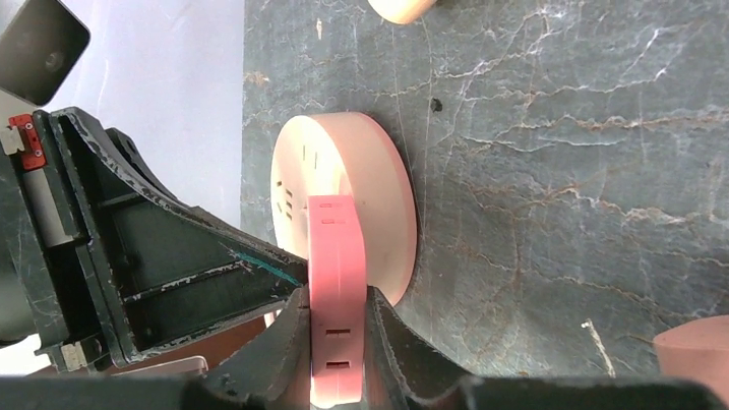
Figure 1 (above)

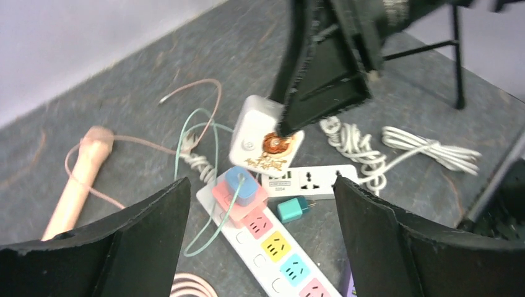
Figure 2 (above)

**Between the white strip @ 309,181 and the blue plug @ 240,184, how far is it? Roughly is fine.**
I get 16 cm.

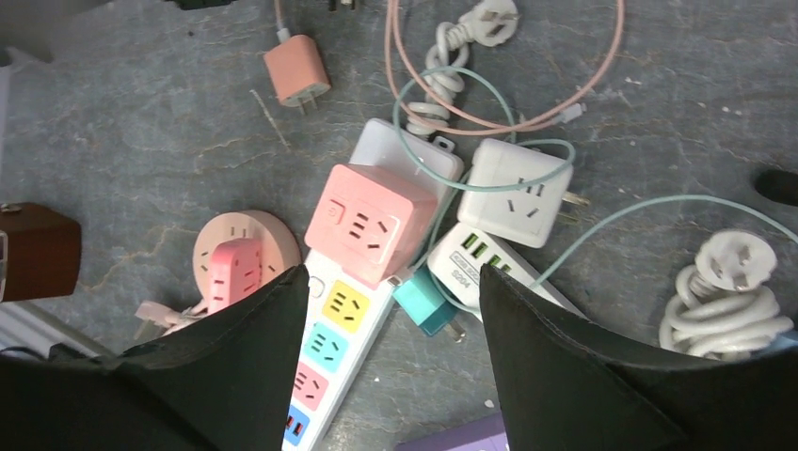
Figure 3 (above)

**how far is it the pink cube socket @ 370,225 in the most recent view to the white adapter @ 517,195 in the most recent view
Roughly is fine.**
Roughly 9 cm in a straight line.

